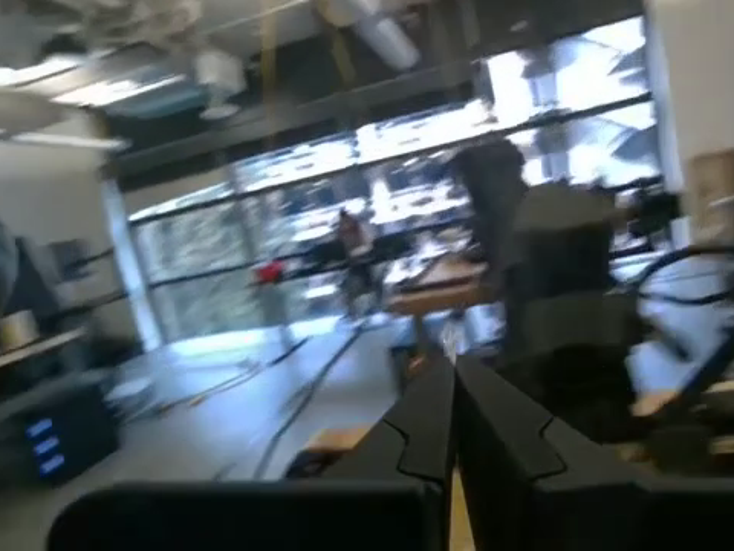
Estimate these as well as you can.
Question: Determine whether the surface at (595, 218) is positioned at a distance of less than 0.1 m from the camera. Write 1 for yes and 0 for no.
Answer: 0

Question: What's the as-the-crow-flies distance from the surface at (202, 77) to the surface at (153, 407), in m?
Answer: Straight line: 2.733 m.

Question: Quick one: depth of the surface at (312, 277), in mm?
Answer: The depth is 4585 mm.

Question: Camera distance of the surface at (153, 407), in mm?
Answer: The surface at (153, 407) sits about 4089 mm away.

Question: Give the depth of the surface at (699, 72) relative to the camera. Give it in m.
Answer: It's roughly 3.421 m from the lens.

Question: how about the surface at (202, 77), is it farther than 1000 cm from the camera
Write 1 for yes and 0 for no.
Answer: 0

